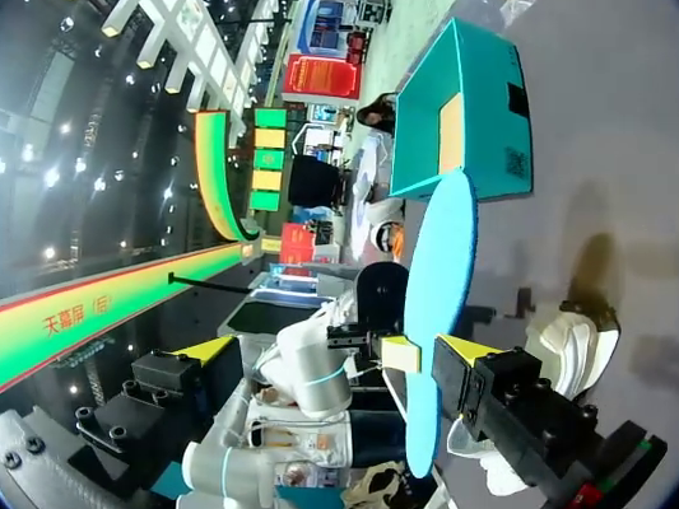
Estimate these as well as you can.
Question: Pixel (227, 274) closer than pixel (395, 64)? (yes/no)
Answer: no

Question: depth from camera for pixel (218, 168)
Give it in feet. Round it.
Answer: Seen from the camera, pixel (218, 168) lies at a depth of 22 ft.

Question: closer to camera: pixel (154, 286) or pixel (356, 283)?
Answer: When pixel (154, 286) and pixel (356, 283) are compared by distance to the camera, the closer is pixel (356, 283).

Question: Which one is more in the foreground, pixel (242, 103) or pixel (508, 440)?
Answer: Between pixel (242, 103) and pixel (508, 440), the one closer to the camera is pixel (508, 440).

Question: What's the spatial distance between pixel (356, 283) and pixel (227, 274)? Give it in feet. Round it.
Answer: A string stretched from pixel (356, 283) to pixel (227, 274) would measure 28 ft.

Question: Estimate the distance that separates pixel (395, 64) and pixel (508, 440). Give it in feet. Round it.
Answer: The vector from pixel (395, 64) to pixel (508, 440) has a length of 16 ft.

